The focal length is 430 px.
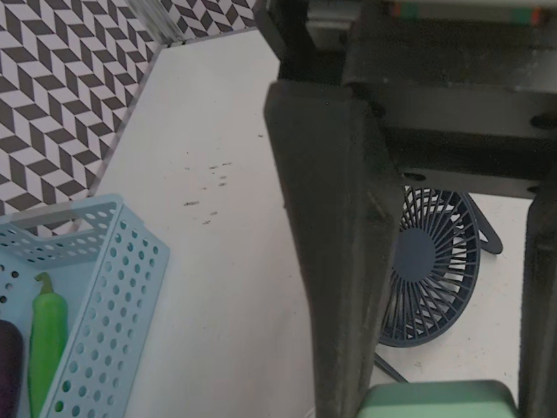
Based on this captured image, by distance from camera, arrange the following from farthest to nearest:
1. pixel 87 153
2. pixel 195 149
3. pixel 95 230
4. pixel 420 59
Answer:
1. pixel 87 153
2. pixel 195 149
3. pixel 95 230
4. pixel 420 59

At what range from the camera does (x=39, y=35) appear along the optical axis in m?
0.663

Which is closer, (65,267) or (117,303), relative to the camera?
(117,303)

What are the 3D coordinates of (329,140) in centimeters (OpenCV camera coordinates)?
(1.1, -1.2, 8.6)

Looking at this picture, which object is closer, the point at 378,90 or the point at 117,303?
the point at 378,90

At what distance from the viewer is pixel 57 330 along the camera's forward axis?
48.9cm

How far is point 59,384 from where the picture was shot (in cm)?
38.8

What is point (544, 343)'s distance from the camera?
0.257 ft

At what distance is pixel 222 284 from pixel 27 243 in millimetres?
237

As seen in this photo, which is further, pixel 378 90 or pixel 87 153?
pixel 87 153

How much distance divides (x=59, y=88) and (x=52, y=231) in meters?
0.211

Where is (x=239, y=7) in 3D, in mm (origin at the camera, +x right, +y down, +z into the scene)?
(-52, -305, 754)

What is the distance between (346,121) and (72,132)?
2.191ft

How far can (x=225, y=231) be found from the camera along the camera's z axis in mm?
506

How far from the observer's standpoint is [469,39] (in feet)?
0.240

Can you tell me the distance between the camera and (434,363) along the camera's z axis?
1.078 ft

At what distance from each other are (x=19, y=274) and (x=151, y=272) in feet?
0.608

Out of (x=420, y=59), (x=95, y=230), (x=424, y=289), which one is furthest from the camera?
(x=95, y=230)

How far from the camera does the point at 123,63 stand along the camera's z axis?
767 mm

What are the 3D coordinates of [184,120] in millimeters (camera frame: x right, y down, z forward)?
(-120, -113, 659)

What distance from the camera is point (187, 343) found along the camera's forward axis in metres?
0.450

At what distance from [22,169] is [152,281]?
0.248 metres
